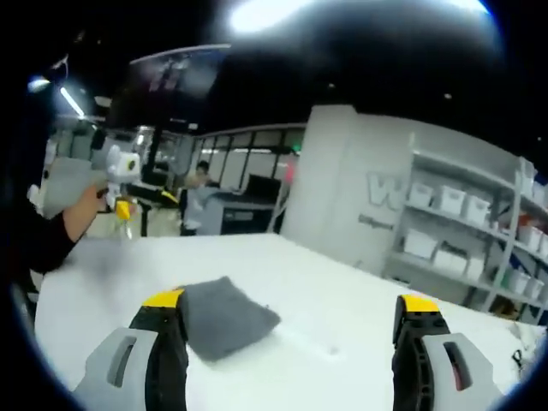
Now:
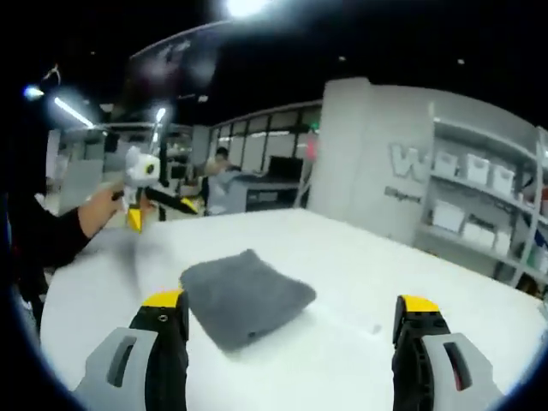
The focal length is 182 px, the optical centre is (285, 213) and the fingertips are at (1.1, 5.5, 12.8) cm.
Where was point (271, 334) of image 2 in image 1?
[242, 351]
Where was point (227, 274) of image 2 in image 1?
[204, 297]
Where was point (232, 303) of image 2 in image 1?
[210, 323]
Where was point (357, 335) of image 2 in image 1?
[318, 355]
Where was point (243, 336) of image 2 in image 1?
[220, 351]
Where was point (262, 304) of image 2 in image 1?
[236, 325]
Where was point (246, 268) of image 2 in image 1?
[222, 293]
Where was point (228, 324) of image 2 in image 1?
[207, 340]
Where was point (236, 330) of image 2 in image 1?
[214, 345]
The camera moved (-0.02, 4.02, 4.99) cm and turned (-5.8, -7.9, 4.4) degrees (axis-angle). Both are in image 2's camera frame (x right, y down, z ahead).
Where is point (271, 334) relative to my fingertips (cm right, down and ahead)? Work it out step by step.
In image 1: (242, 351)
Lens distortion: too large to triangulate
Depth ~ 23.8 cm
Right of the camera ~ -2.2 cm
Down from the camera ~ 19.0 cm
Offset = (right, down, depth) - fingertips = (-2.2, 19.0, 23.8) - (1.1, 5.5, 12.8) = (-3.3, 13.5, 11.0) cm
Between the fingers? no
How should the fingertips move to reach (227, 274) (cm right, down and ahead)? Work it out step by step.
In image 1: (204, 297)
Lens distortion: too large to triangulate
Depth ~ 29.9 cm
Right of the camera ~ -10.3 cm
Down from the camera ~ 10.9 cm
Offset = (right, down, depth) - fingertips = (-10.3, 10.9, 29.9) - (1.1, 5.5, 12.8) = (-11.4, 5.4, 17.1) cm
Between the fingers? no
